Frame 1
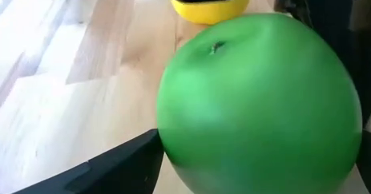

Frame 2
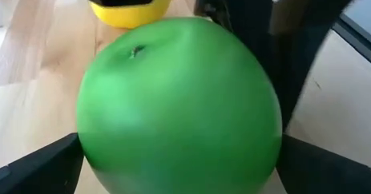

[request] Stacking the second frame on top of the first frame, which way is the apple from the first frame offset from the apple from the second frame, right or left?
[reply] Right.
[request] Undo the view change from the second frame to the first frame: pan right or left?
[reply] Right.
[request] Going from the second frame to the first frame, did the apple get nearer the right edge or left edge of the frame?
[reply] Right edge.
